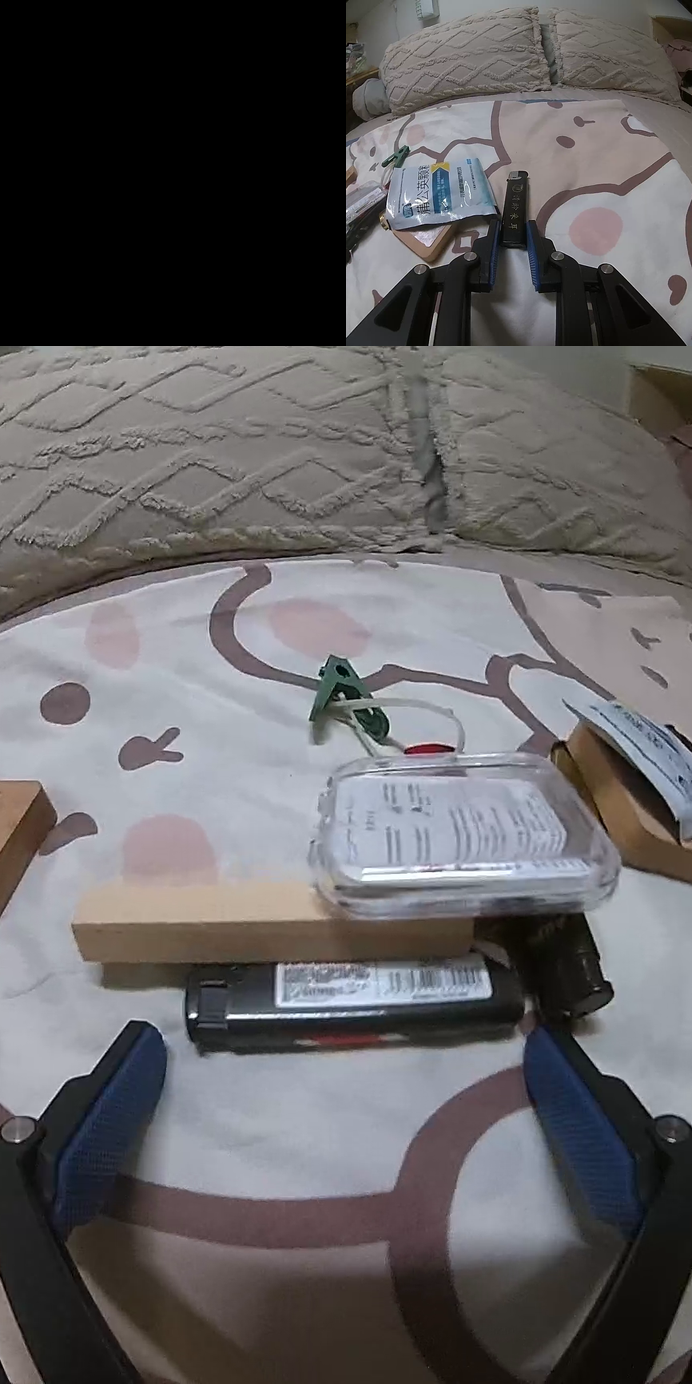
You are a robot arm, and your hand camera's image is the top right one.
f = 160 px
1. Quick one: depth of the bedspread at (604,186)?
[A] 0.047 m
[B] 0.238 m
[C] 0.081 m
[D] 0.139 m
[D]
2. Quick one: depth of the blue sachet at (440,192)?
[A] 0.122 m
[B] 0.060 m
[A]
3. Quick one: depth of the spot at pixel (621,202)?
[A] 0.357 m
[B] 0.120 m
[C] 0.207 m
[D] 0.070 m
[B]
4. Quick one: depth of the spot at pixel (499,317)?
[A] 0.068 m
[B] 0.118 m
[A]
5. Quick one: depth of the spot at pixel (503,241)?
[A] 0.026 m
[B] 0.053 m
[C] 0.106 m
[C]
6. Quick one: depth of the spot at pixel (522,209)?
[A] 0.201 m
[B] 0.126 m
[B]
